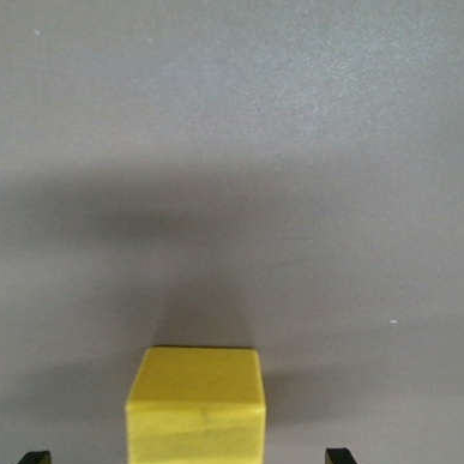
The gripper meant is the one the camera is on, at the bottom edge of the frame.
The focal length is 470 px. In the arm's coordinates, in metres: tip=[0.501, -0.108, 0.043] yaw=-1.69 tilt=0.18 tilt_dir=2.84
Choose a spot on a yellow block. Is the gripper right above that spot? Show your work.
Yellow block: pixel (194, 429)
Spot straight below the gripper: (190, 450)
Error right in the image ≈ 0.001 m
Error up in the image ≈ 0.008 m
Image right, in the arm's axes = (cos(yaw), sin(yaw)) = (cos(-1.69), sin(-1.69)) = (-0.119, -0.993)
Image up, in the arm's axes = (-sin(yaw), cos(yaw)) = (0.993, -0.119)
Move = error right × image right + error up × image up = 0.001 × (-0.119, -0.993) + 0.008 × (0.993, -0.119) = (0.008, -0.002) m
Target = tip + move = (0.501, -0.108) + (0.008, -0.002) = (0.509, -0.110) m
Length of the move = √(0.008² + (-0.002)²) = 0.008 m
Lined up (within 0.02 m)? 0.008 < 0.02, so yes
